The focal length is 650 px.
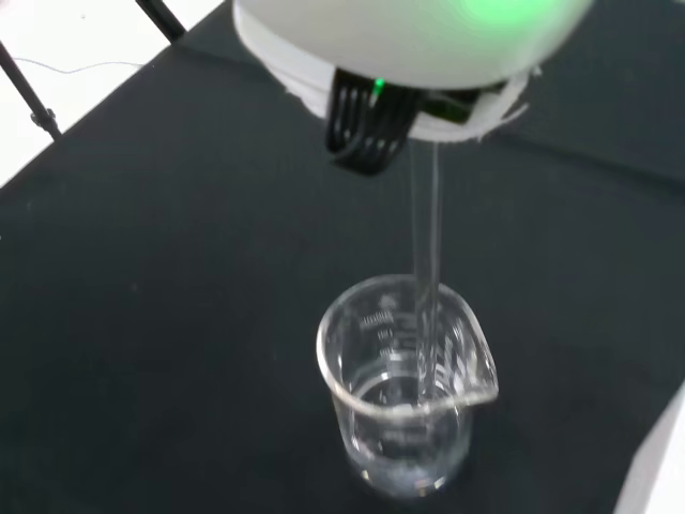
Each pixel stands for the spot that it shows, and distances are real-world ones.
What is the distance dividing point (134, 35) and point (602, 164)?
1.70 meters

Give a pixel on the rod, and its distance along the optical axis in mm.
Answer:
(427, 288), 285 mm

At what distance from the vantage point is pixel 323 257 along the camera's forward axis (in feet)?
1.37

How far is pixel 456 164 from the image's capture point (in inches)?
18.21

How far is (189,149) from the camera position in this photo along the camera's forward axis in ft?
1.63

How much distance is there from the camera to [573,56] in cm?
53.1

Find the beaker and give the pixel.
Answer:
(405, 386)

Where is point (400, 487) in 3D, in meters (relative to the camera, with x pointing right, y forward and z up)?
(0.026, 0.309, -0.108)

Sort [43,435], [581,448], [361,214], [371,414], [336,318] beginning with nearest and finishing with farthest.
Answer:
[371,414]
[336,318]
[581,448]
[43,435]
[361,214]

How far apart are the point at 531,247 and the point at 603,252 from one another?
0.137ft

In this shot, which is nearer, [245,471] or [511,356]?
[245,471]

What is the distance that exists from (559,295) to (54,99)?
1.65 metres

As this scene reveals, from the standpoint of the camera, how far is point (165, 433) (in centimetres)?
35.0

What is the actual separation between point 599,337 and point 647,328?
0.088 feet

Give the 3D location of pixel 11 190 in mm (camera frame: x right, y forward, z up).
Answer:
(-247, 487, 50)

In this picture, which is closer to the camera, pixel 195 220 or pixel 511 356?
pixel 511 356

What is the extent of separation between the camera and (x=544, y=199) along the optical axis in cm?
43.3

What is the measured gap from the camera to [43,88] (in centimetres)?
173.9

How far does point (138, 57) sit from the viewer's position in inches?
70.49
